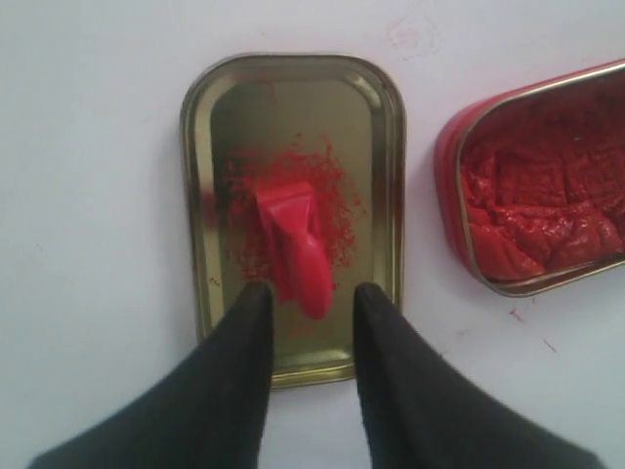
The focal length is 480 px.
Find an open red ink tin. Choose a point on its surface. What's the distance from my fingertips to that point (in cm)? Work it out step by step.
Where the fingertips would meet: pixel (309, 337), depth ≈ 12.0 cm
Open red ink tin: pixel (547, 187), depth ≈ 21.7 cm
Forward = object depth - fingertip depth = 21.7 - 12.0 = 9.7 cm
Right of the fingertips ≈ 10.6 cm
Down from the fingertips ≈ -4.2 cm
Total distance = √(forward² + right² + down²) = √(9.7² + 10.6² + (-4.2)²) = 15.0 cm
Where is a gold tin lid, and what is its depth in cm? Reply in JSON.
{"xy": [387, 147], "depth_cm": 20.3}
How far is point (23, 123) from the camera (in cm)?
17.7
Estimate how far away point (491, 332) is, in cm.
22.5
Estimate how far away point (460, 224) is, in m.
0.201
